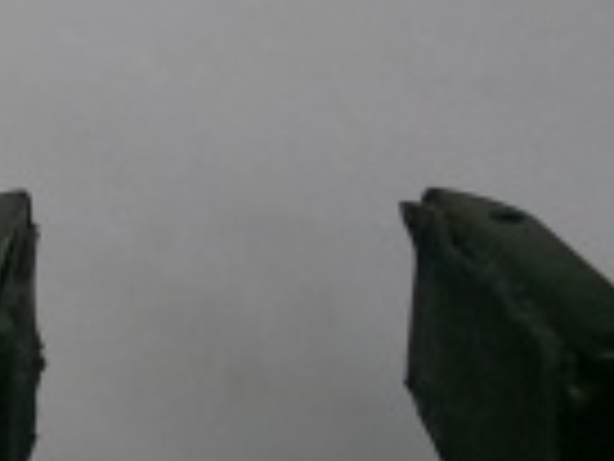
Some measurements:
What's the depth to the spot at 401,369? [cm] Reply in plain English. I'd say 16.5 centimetres.
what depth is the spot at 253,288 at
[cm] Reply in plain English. It's 16.9 centimetres away.
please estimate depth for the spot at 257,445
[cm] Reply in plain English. I'd say 15.7 centimetres.
